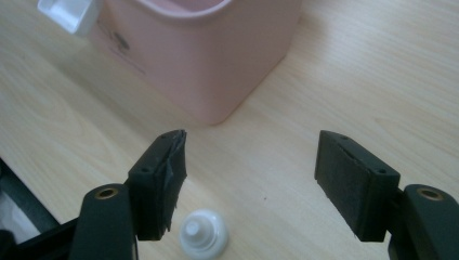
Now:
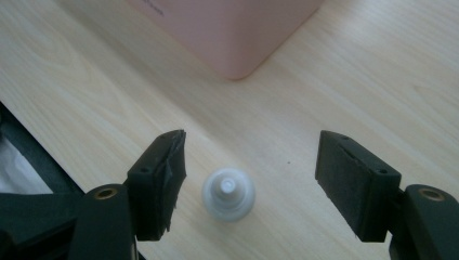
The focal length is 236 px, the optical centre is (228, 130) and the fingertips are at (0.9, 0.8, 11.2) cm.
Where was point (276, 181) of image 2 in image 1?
[253, 217]
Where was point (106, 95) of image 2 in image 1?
[97, 146]
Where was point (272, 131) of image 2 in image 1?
[248, 170]
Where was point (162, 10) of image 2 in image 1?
[144, 70]
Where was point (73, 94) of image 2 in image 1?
[67, 147]
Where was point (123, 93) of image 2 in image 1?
[113, 143]
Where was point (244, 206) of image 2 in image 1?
[215, 245]
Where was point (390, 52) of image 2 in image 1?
[351, 90]
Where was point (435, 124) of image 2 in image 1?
[397, 152]
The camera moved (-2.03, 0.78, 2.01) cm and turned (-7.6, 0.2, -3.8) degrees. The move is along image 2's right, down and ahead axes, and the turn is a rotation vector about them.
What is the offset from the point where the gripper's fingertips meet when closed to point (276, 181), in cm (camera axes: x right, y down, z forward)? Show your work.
Same point in image 1: (253, 217)
Lens distortion: small
Corrected for the turn = (253, 217) rotated by (7.6, -0.2, 3.8) degrees = (247, 184)
Shift in x = 247 − 276 = -29 px
Pixels from centre = 247 − 228 = 19 px
Depth = (focal length × move right − pixels from centre × move ahead) ÷ shift = (236 × (-2.03) − 19 × 2.01) ÷ (-29) = (-479.08 − 38.19) ÷ (-29) = -517.27 ÷ (-29) = 17.8 cm
Right of the camera = (x − centre x) × depth ÷ focal length = (276 − 228) × 17.8 ÷ 236 = 3.6 cm
Down from the camera = (y − centre y) × depth ÷ focal length = (181 − 130) × 17.8 ÷ 236 = 3.8 cm
From the fingertips = (right, down, depth) − fingertips = (3.6, 3.8, 17.8) − (0.9, 0.8, 11.2) = (2.7, 3.0, 6.6) cm
Is that point where the fingertips would close? no
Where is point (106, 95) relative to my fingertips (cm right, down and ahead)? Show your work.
Same point in image 1: (97, 146)
Lens distortion: small
Corrected for the turn = (97, 146) rotated by (7.6, -0.2, 3.8) degrees = (96, 106)
Shift in y = 106 − 95 = 11 px
Pixels from centre = 106 − 130 = -24 px
Depth = (focal length × move down − pixels from centre × move ahead) ÷ shift = (236 × 0.78 − (-24) × 2.01) ÷ 11 = (184.08 − (-48.24)) ÷ 11 = 232.32 ÷ 11 = 21.1 cm
Right of the camera = (x − centre x) × depth ÷ focal length = (106 − 228) × 21.1 ÷ 236 = -10.9 cm
Down from the camera = (y − centre y) × depth ÷ focal length = (95 − 130) × 21.1 ÷ 236 = -3.1 cm
From the fingertips = (right, down, depth) − fingertips = (-10.9, -3.1, 21.1) − (0.9, 0.8, 11.2) = (-11.8, -3.9, 9.9) cm
Is that point where the fingertips would close? no
